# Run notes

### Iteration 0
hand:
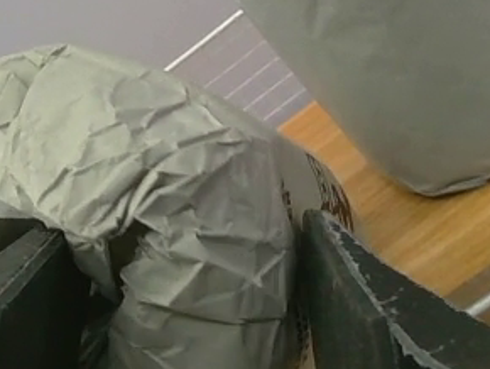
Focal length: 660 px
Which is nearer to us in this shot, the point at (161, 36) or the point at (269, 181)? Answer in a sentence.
In the depth comparison of the point at (161, 36) and the point at (269, 181), the closer one is the point at (269, 181).
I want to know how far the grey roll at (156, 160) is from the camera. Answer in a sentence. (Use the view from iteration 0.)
The grey roll at (156, 160) appears at a camera distance of 4.6 in.

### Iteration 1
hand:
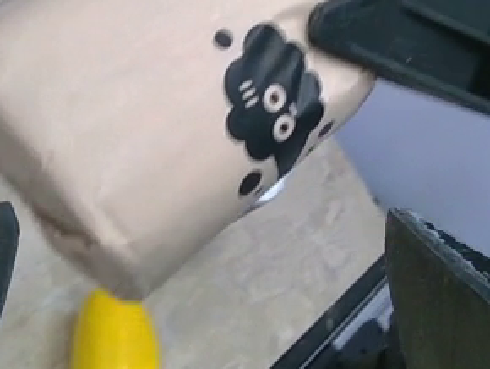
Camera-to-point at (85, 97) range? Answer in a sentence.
The estimated depth of the point at (85, 97) from the camera is 7.2 in.

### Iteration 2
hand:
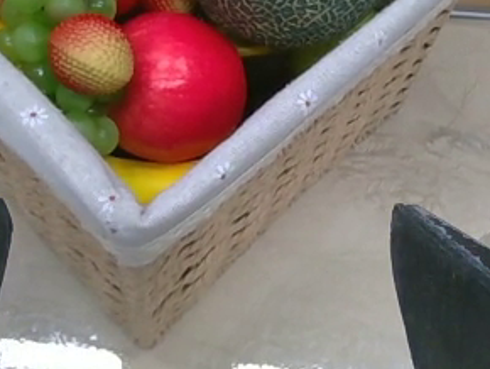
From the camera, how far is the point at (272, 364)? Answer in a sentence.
The point at (272, 364) appears at a camera distance of 15.6 in.
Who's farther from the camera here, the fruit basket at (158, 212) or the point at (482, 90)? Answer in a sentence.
When the fruit basket at (158, 212) and the point at (482, 90) are compared by camera distance, the farther is the point at (482, 90).
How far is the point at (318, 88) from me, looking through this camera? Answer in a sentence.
The range from the camera to the point at (318, 88) is 10.5 in.

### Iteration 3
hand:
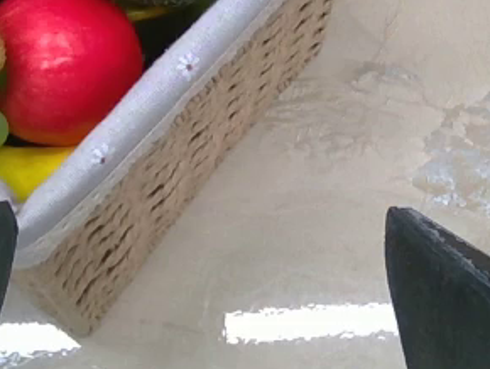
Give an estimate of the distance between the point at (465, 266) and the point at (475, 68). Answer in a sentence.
The segment joining the point at (465, 266) and the point at (475, 68) has a length of 15.2 in.
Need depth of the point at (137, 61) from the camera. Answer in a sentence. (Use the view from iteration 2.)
Seen from the camera, the point at (137, 61) lies at a depth of 12.2 in.
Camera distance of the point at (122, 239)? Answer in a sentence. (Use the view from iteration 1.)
The point at (122, 239) has a depth from the camera of 7.5 in.

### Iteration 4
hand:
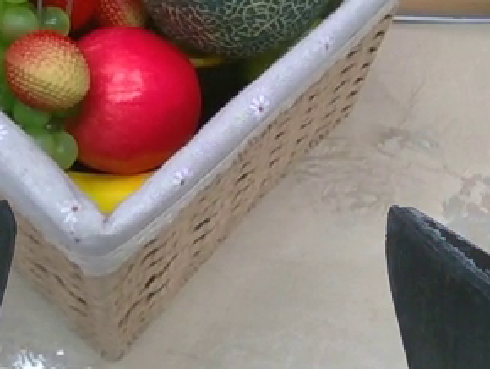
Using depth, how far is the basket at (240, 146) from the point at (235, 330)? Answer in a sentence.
As the crow flies, the basket at (240, 146) to the point at (235, 330) is 6.7 in.
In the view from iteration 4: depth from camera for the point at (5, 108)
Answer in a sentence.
The point at (5, 108) has a depth from the camera of 12.0 in.
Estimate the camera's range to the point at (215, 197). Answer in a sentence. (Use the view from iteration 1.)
The point at (215, 197) appears at a camera distance of 8.1 in.
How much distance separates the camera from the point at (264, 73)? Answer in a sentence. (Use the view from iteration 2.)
From where the picture was taken, the point at (264, 73) is about 15.0 in away.
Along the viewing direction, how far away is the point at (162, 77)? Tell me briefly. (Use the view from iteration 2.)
The point at (162, 77) is at a depth of 12.3 in.
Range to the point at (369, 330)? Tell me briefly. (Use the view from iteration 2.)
The depth of the point at (369, 330) is 16.1 in.
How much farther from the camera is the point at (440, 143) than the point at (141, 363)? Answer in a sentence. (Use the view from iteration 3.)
Relative to the point at (141, 363), the point at (440, 143) is further back by 2.4 in.
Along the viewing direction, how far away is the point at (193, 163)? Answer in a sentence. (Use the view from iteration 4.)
From the lens, the point at (193, 163) is about 10.1 in away.
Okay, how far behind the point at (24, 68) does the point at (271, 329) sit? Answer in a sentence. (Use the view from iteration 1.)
The range offset of the point at (271, 329) beyond the point at (24, 68) is 17.5 in.
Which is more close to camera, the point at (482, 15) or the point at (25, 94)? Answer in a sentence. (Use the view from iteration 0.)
Between the point at (482, 15) and the point at (25, 94), the one more in the foreground is the point at (25, 94).
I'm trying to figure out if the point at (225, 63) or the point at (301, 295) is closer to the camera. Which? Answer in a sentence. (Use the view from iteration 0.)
For the point at (225, 63) versus the point at (301, 295), closer to the camera is the point at (301, 295).
